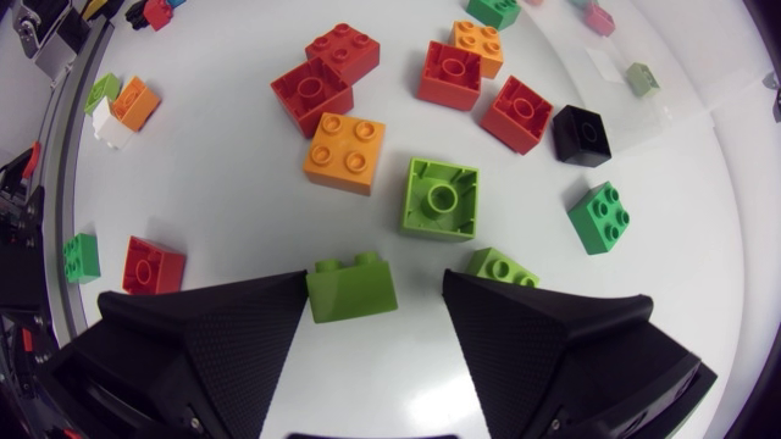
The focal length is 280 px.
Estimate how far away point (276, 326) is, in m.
0.08
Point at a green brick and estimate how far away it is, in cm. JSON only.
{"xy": [352, 289], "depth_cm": 9.7}
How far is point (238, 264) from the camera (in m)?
0.13
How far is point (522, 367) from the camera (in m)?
0.05
